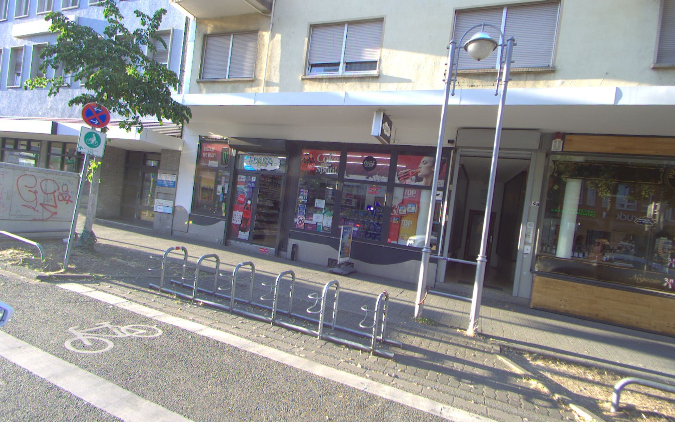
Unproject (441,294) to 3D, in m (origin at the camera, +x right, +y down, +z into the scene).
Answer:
(2.26, 1.58, 7.66)

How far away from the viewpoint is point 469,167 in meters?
10.3

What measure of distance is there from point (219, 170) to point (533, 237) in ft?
29.3

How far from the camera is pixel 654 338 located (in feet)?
20.8

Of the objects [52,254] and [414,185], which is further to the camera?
[414,185]

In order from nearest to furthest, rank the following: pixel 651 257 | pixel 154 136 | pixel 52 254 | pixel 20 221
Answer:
pixel 52 254, pixel 20 221, pixel 154 136, pixel 651 257

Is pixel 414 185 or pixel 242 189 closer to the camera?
pixel 414 185

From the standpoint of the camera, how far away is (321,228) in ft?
31.4

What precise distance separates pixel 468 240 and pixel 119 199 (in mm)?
13931

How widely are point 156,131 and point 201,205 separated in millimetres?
3115

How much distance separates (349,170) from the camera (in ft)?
30.0

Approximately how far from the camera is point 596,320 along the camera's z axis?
692 cm

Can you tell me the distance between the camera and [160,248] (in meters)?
9.14

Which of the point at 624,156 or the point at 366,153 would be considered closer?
the point at 624,156

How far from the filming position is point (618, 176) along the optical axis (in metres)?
6.87

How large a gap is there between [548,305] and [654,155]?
11.2 ft

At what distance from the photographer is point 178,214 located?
11544 millimetres

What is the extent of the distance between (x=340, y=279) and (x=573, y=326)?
4604mm

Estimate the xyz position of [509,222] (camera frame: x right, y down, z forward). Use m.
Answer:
(5.43, 0.06, 11.03)

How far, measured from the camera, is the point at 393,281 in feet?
28.0

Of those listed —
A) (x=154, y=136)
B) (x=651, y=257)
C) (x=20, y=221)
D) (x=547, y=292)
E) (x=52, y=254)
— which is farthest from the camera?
(x=651, y=257)

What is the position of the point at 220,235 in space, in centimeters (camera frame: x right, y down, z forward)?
(-370, 44, 1086)

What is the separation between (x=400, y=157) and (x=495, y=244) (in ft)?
21.1
